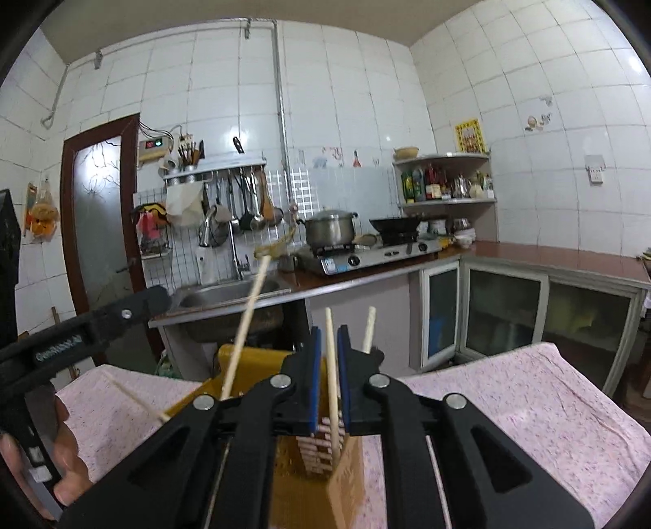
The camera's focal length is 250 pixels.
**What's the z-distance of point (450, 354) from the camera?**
135.9 centimetres

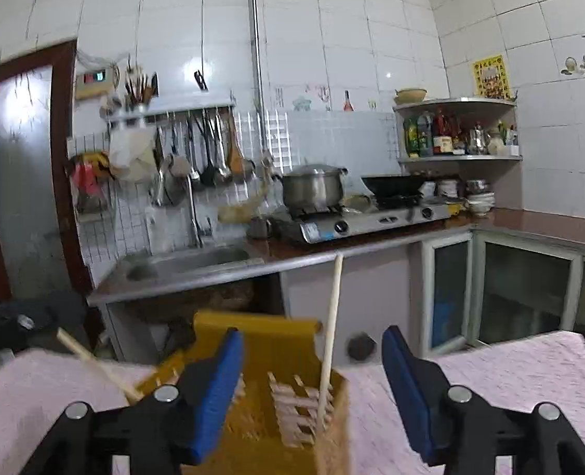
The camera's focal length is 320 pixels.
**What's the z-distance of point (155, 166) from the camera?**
127.7 centimetres

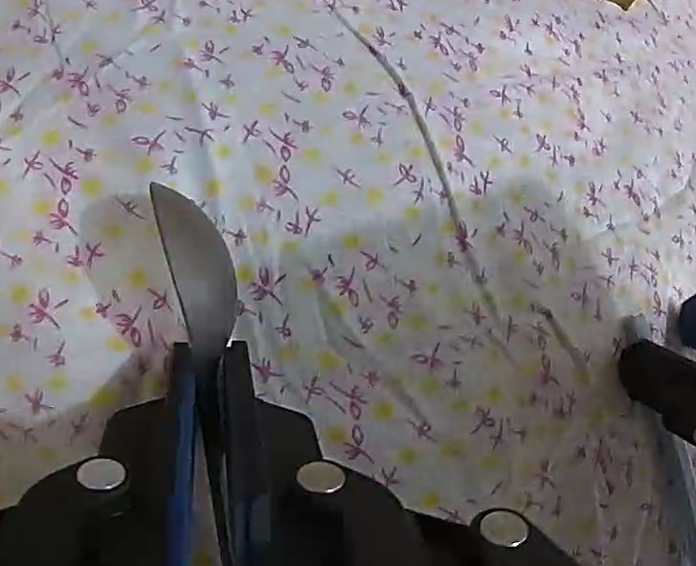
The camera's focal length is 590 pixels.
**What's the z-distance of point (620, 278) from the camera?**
17.2 centimetres

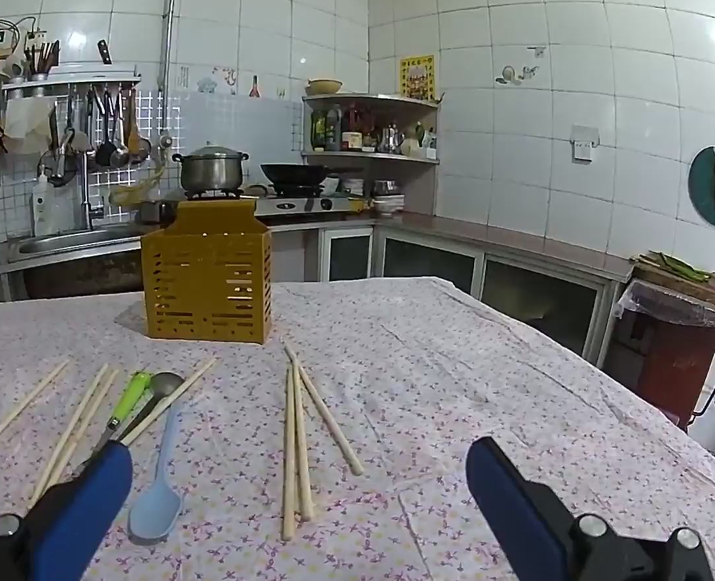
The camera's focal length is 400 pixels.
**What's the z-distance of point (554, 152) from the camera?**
172.1 centimetres

